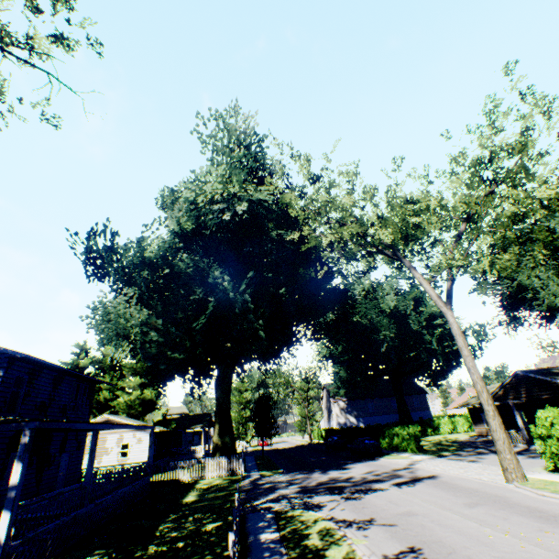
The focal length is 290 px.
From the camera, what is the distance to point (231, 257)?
24533mm

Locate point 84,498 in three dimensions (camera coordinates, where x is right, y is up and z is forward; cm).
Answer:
(-864, -971, 1274)

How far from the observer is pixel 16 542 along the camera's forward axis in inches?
343

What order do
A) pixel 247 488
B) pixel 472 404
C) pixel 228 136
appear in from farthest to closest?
pixel 472 404 > pixel 228 136 > pixel 247 488

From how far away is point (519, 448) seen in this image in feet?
80.9

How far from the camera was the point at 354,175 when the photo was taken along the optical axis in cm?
2031

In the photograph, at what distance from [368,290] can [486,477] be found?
33.1m

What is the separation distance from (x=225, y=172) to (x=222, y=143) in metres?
6.75

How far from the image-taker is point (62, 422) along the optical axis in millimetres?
11231

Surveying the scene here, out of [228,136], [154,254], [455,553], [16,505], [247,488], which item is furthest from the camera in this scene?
[228,136]

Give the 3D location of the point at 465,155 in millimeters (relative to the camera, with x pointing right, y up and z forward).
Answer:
(13888, 9336, 22363)

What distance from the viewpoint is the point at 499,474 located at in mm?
16156

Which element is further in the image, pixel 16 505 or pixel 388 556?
pixel 16 505

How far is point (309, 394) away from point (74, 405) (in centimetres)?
6553

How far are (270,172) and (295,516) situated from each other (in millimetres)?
25502

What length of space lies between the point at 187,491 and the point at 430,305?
4184 cm

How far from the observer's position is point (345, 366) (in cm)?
5622

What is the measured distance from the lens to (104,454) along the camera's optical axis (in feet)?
107

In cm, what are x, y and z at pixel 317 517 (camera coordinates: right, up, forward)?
(152, -959, 1179)

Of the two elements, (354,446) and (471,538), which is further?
(354,446)

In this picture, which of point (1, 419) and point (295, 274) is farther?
point (295, 274)

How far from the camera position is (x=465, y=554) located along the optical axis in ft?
25.8

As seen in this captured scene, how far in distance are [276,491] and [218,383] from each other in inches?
573
